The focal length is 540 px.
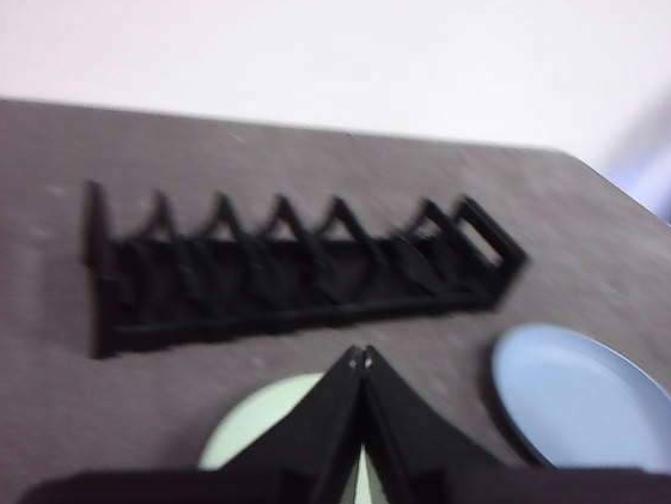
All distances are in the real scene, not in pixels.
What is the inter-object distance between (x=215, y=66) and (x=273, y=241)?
32.8 centimetres

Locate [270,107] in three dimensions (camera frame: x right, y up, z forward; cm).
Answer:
(-9.4, 21.2, 80.3)

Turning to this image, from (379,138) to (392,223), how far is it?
254 millimetres

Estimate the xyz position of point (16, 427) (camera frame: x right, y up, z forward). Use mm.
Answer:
(-196, -108, 344)

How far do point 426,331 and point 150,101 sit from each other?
0.474 meters

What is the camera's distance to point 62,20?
0.627 meters

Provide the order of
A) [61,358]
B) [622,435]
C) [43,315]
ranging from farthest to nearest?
[622,435]
[43,315]
[61,358]

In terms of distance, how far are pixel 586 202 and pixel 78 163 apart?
0.781 m

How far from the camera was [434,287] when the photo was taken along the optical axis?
55.3 cm

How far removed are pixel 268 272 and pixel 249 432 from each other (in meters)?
0.163

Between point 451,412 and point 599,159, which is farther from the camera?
point 599,159

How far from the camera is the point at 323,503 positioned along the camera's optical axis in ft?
0.268

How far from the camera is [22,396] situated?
36.2 cm

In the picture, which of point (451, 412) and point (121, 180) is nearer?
point (451, 412)

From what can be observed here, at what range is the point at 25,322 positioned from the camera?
0.408m

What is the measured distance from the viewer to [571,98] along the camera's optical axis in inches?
41.11

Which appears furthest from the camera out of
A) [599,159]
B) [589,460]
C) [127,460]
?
[599,159]

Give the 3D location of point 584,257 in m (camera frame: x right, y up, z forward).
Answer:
(0.352, -0.008, 0.754)

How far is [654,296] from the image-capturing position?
28.52 inches

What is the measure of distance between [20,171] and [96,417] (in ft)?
0.987

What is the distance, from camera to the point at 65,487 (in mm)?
57

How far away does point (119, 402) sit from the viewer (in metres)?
0.378
